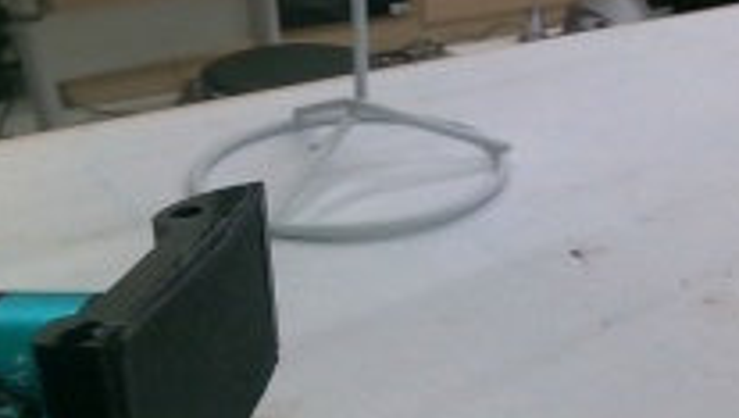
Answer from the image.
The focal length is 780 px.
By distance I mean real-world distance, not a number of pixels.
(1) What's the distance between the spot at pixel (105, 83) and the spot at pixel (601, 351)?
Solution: 2.268 m
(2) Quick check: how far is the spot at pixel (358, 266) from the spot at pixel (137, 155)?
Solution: 0.156 m
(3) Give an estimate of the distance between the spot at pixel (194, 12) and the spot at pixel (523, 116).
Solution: 1.700 m
